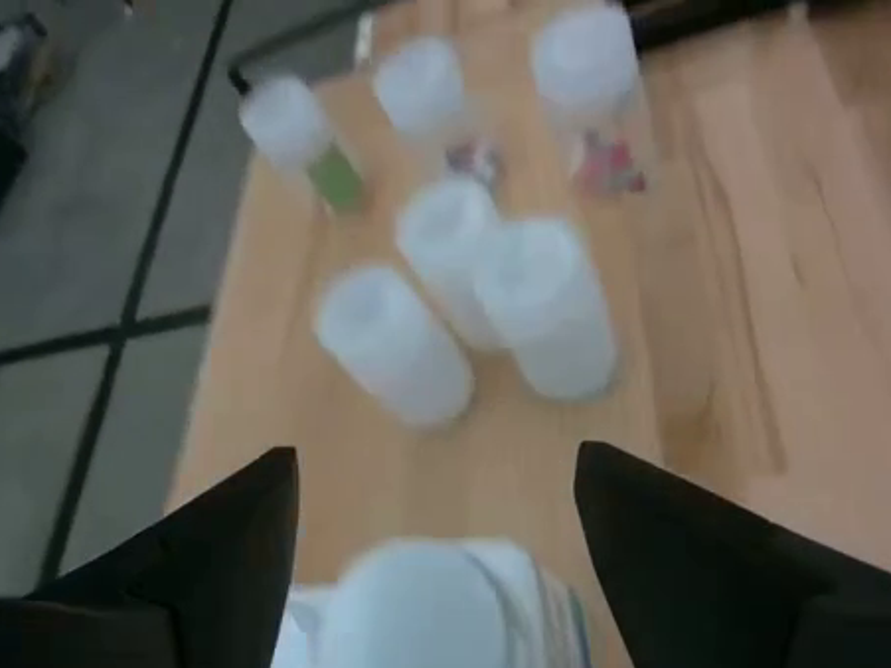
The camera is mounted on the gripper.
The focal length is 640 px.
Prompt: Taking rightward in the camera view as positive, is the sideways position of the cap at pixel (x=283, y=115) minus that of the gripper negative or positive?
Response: Negative.

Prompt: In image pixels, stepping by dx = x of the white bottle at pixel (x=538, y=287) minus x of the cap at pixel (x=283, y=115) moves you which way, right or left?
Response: Right.

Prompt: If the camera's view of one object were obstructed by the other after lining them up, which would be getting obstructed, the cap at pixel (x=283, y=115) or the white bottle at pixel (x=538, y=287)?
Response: The cap.

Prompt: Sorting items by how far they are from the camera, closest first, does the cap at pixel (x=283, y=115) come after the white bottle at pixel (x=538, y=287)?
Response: Yes.

